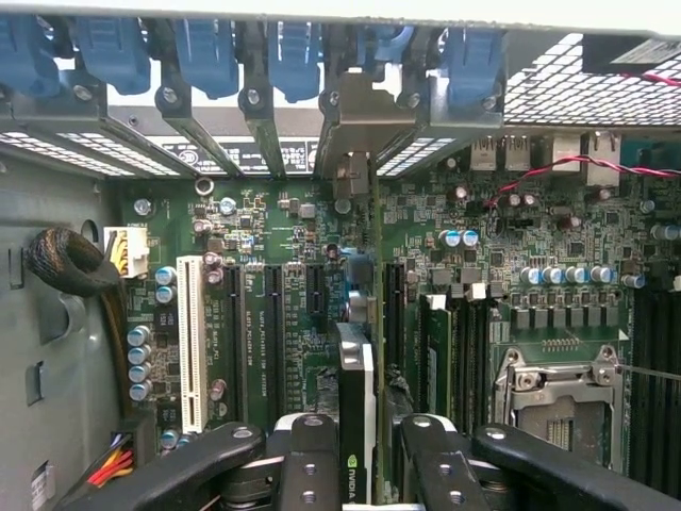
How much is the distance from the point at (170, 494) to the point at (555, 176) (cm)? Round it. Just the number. 22
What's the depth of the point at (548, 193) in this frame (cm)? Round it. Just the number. 23
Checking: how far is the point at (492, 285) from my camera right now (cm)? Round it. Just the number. 21
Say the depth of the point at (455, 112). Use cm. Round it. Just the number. 11
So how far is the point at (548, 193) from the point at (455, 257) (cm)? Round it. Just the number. 6
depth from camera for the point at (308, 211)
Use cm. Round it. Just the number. 21
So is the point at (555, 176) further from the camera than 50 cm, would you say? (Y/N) N
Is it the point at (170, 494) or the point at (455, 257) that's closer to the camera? point at (170, 494)
